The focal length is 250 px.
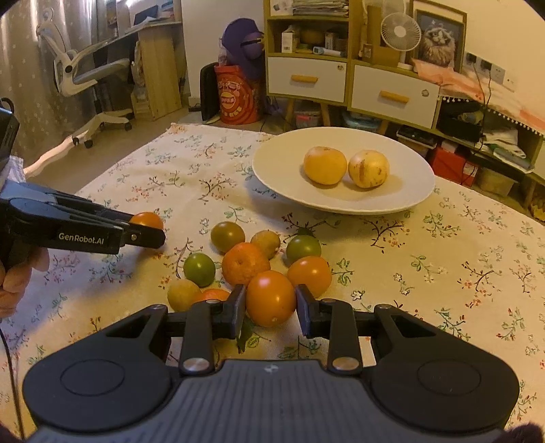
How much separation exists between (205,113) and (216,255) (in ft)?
4.221

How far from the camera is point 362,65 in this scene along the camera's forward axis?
2.631 feet

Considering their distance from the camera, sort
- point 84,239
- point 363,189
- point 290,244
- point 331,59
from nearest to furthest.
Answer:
point 84,239 < point 290,244 < point 363,189 < point 331,59

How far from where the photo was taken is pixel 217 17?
3.652ft

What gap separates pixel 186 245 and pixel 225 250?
45 millimetres

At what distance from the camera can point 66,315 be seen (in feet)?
0.557

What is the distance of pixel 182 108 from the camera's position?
166.7 cm

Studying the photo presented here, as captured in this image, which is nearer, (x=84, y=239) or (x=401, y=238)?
(x=84, y=239)

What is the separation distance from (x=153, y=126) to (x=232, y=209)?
1.554 metres

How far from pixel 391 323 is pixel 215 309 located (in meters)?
0.069

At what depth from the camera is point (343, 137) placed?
1.103 ft

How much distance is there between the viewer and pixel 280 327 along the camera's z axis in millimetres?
175

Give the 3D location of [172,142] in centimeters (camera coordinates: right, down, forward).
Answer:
(-17.4, -16.0, 40.9)

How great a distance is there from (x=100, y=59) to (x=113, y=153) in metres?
1.072

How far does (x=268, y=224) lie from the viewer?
0.258m

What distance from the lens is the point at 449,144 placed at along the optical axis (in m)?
0.842

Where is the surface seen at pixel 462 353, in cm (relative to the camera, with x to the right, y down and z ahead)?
(5.4, 3.4, 5.0)

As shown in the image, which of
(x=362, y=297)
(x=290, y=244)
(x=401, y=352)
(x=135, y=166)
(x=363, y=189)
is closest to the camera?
(x=401, y=352)

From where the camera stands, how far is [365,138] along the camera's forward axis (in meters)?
0.328

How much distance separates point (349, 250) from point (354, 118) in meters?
1.009

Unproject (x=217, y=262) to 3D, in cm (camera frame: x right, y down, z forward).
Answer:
(-4.7, 2.8, 22.2)

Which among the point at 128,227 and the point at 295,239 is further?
the point at 295,239
